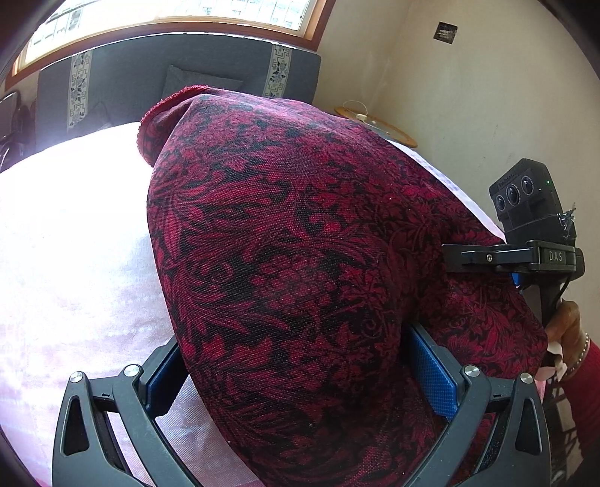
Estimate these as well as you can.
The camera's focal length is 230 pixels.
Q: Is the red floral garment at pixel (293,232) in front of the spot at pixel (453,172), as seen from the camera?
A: Yes.
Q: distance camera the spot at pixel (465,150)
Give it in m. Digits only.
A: 1.052
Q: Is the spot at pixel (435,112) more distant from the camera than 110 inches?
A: No.
